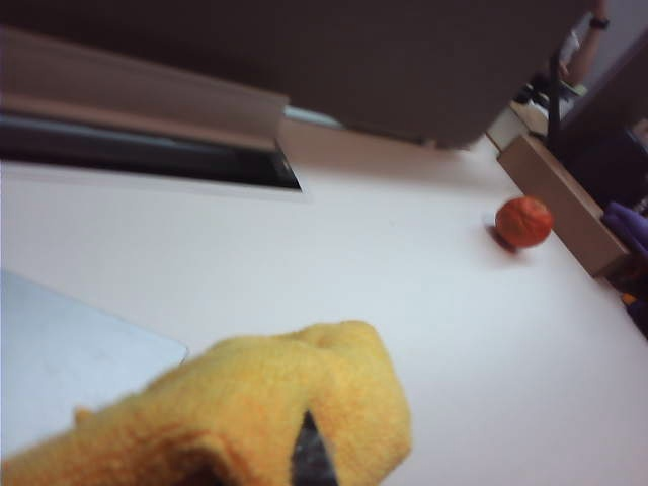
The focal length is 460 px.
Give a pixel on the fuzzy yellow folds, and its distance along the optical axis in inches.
column 253, row 415, 3.4 inches
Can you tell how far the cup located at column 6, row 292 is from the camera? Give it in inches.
not in this picture
